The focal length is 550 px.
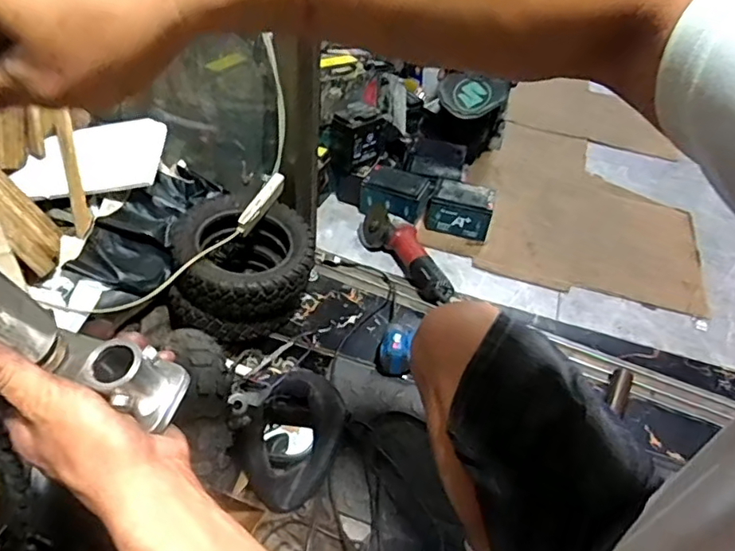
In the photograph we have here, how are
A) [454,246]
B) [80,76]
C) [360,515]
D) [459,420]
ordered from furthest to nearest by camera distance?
1. [454,246]
2. [360,515]
3. [459,420]
4. [80,76]

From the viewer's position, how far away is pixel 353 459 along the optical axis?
975 mm

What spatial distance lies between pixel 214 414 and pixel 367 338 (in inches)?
17.94

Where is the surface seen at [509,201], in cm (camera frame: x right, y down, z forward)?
(38.4, -20.2, 148.3)

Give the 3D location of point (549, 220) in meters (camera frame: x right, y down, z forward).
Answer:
(0.478, -0.143, 1.435)

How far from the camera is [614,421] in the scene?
615 millimetres

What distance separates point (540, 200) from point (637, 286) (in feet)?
1.225

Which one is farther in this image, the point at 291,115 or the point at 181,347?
the point at 291,115

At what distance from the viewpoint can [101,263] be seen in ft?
3.174

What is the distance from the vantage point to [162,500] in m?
0.314

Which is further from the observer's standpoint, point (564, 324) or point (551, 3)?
point (564, 324)

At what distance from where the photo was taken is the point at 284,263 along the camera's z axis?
39.96 inches

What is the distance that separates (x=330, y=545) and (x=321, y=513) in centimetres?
5.1

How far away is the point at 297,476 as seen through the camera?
2.898 ft

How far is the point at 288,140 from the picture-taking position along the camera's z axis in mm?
1067

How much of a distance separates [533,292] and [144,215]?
84.5 cm

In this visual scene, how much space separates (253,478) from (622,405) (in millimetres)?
674

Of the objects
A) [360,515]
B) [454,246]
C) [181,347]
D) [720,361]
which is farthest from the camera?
[454,246]

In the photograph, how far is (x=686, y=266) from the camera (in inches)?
53.13

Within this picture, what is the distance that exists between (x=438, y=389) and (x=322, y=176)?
885mm

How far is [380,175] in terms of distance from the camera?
1.366 m

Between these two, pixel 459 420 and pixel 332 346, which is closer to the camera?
pixel 459 420

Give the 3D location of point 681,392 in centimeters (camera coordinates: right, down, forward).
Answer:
(60.0, 22.3, 104.9)
